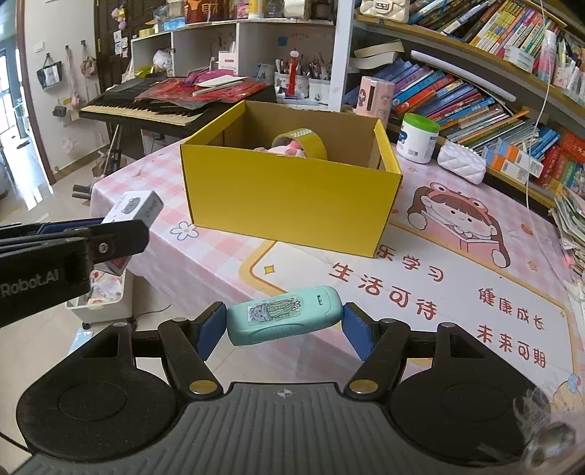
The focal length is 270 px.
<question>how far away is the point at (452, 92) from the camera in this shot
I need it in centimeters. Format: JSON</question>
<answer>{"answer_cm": 55.1}</answer>
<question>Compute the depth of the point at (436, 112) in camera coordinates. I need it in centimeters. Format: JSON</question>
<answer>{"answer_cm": 61.1}</answer>
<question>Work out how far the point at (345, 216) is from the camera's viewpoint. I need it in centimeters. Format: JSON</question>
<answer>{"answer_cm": 29.6}</answer>
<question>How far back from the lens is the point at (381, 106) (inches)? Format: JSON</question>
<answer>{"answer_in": 21.8}</answer>
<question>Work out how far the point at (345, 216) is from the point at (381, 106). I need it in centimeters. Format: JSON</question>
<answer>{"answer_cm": 42.3}</answer>
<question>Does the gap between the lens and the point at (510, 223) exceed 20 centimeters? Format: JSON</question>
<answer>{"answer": true}</answer>
